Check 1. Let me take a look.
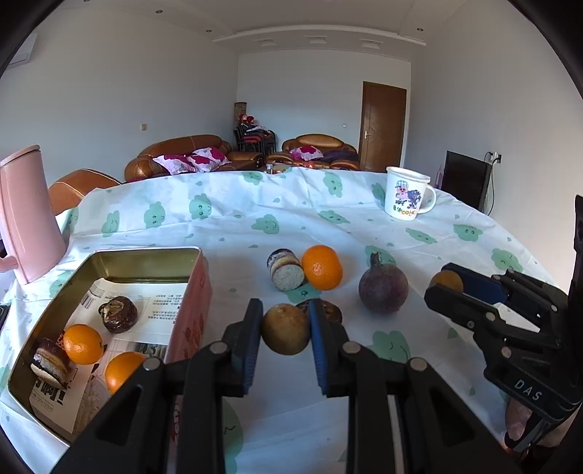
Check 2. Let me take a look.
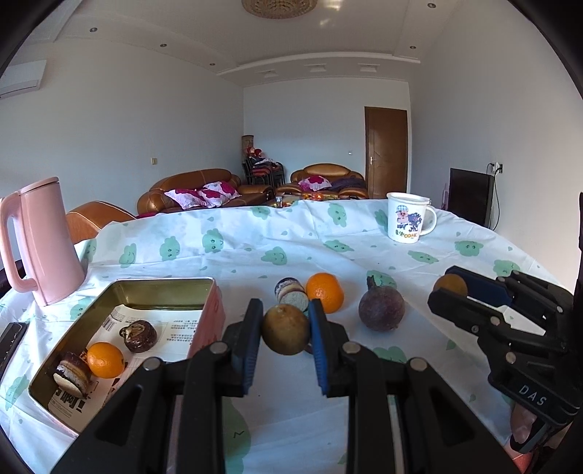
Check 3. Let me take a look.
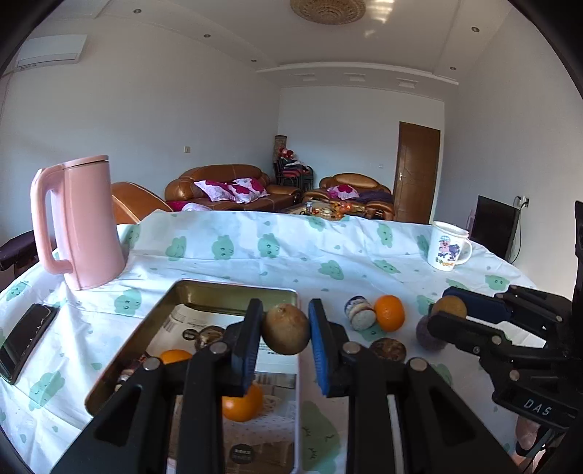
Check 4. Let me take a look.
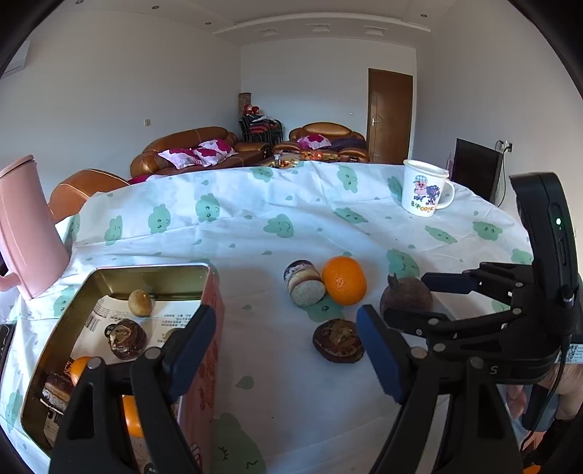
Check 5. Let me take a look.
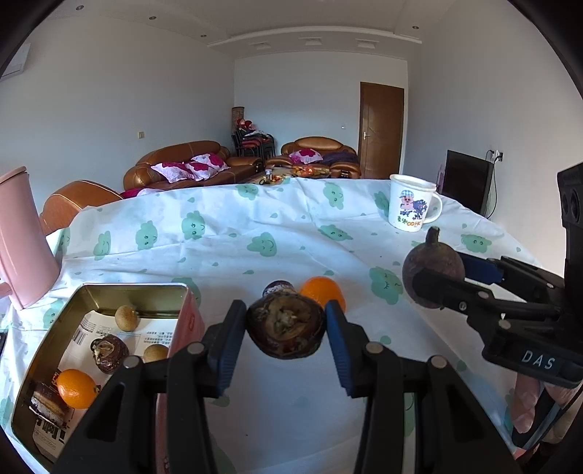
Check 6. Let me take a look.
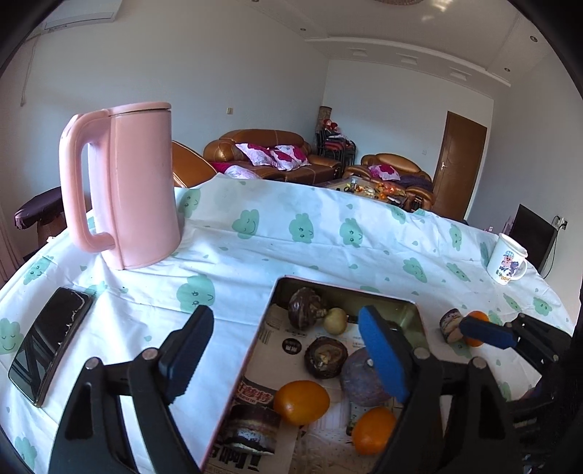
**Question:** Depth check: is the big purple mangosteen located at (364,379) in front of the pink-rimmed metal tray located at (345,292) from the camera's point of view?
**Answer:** Yes

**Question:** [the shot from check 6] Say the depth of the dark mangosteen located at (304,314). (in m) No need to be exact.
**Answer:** 0.20 m

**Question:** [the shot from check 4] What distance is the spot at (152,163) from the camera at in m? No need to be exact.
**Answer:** 2.01 m

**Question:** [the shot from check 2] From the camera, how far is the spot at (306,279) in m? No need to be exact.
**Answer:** 0.32 m

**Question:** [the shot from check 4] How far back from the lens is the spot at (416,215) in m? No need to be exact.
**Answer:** 0.38 m

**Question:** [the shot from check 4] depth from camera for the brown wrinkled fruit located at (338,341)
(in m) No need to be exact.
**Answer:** 0.15 m

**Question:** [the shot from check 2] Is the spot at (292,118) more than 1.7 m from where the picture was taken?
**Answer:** Yes

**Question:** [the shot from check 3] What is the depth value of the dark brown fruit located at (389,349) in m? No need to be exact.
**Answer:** 0.19 m

